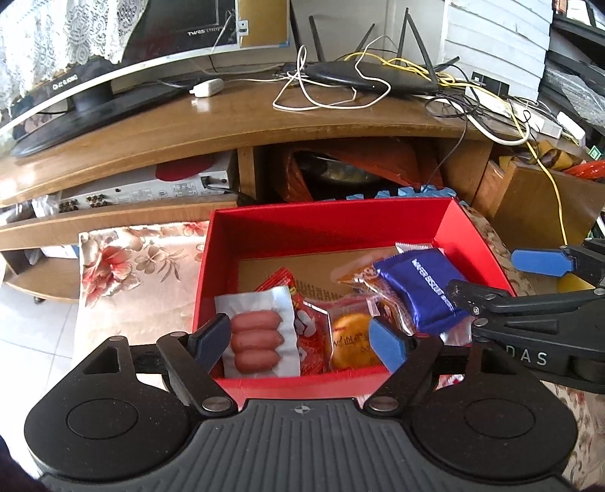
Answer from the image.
**Question:** How far is pixel (158, 141) from where the picture was taken, in centimeters?
**Answer:** 28.7 centimetres.

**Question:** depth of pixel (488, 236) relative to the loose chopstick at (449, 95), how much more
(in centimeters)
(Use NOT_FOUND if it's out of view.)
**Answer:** NOT_FOUND

**Question:** Say the depth of the red box at (469, 226). (in centimeters)
(Use NOT_FOUND if it's out of view.)
**Answer:** 27.7 centimetres.

